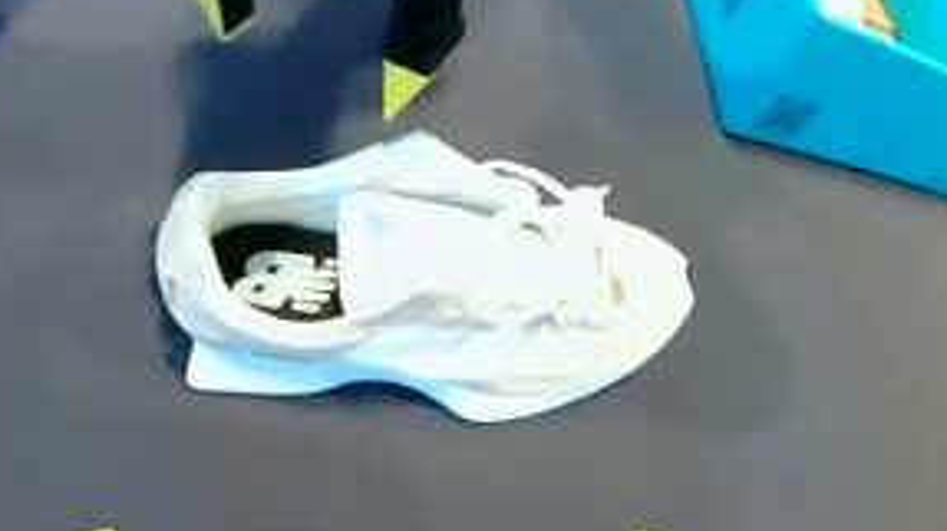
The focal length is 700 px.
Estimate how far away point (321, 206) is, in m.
0.339
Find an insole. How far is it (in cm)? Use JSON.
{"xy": [275, 265], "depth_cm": 35.3}
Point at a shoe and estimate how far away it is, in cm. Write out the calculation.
Location: (371, 298)
Opposite edges: (411, 387), (438, 144)
Span in pixels = sqrt((438 - 411)**2 + (387 - 144)**2) = 244 px
True span ~ 11.7 cm
Distance from the camera = focal length * true span / span in pixels = 700 * 11.7 / 244 = 33.6 cm
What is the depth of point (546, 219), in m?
0.323
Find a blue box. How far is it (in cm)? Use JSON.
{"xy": [928, 107], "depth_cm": 40.1}
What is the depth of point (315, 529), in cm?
34.5
